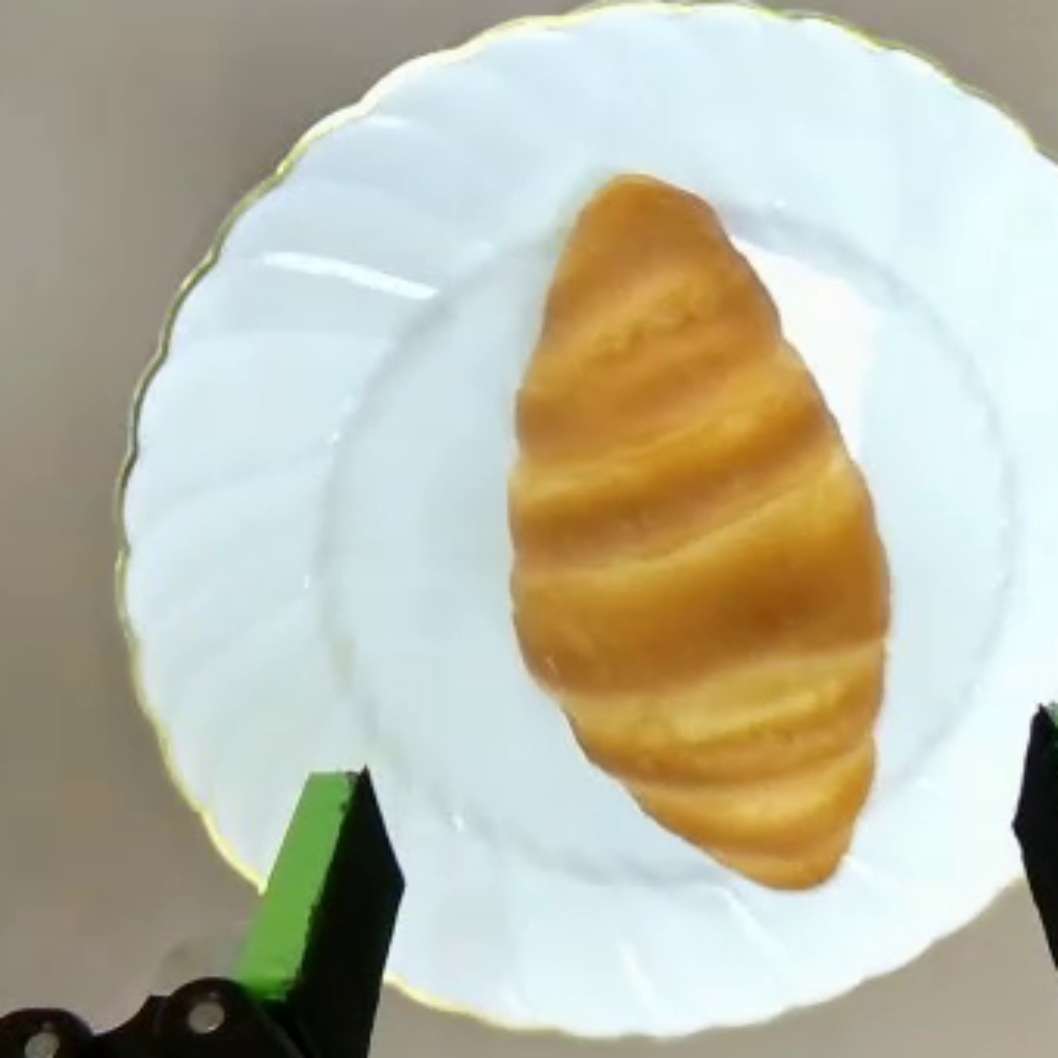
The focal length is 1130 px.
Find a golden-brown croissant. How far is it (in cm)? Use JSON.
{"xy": [701, 580], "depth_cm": 18.8}
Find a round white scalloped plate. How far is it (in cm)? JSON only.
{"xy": [312, 580], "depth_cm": 21.7}
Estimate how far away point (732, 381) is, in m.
0.196
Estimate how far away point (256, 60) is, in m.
0.201
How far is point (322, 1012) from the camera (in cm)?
10.0
